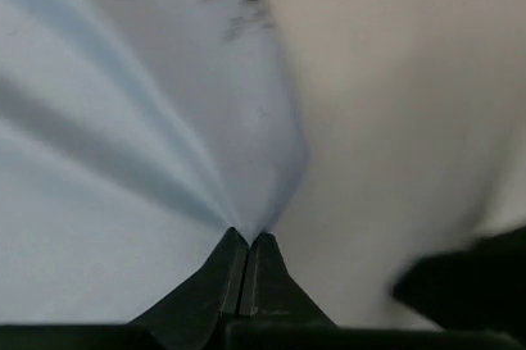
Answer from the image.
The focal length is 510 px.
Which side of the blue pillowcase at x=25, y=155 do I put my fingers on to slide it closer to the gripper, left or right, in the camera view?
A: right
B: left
B

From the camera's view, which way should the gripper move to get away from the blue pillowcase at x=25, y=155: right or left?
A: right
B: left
A

